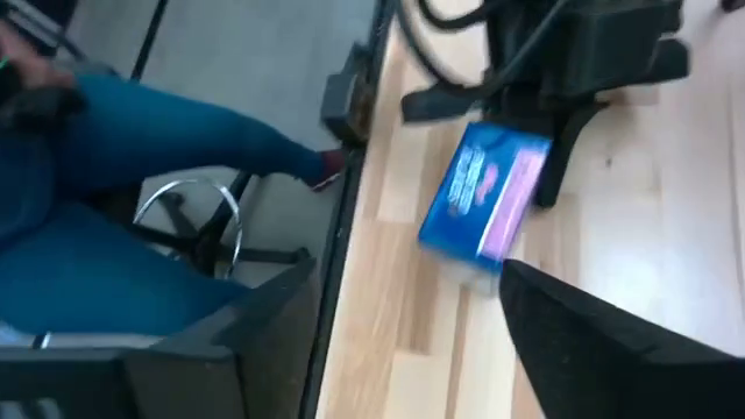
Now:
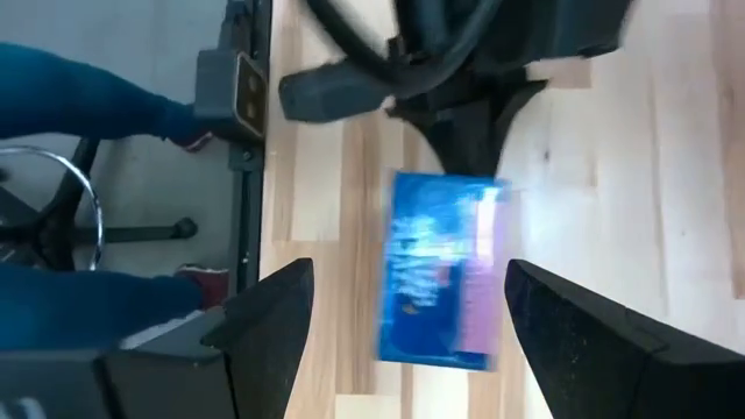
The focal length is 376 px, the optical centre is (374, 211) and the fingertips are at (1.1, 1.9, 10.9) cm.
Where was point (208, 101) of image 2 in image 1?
[329, 108]
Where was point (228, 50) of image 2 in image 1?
[349, 73]
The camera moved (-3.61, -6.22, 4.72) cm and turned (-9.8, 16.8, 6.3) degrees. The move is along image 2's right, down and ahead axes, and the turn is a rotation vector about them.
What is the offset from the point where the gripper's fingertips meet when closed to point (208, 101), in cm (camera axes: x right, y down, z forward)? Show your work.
In image 1: (329, 108)
Lens distortion: small
Corrected for the turn = (329, 108) rotated by (9.8, -16.8, -6.3) degrees = (185, 34)
Parallax in y = 34 - 101 = -67 px
Pixels from centre = 34 - 211 = -177 px
Depth = (focal length * move down - pixels from centre * move ahead) / parallax = (376 * (-6.22) - (-177) * 4.72) / (-67) = (-2338.72 - (-835.44)) / (-67) = -1503.28 / (-67) = 22.4 cm
Right of the camera = (x - centre x) * depth / focal length = (208 - 374) * 22.4 / 376 = -9.9 cm
Down from the camera = (y - centre y) * depth / focal length = (101 - 211) * 22.4 / 376 = -6.6 cm
From the fingertips = (right, down, depth) - fingertips = (-9.9, -6.6, 22.4) - (1.1, 1.9, 10.9) = (-11.0, -8.5, 11.5) cm
Would closing now pinch that exact spot? no
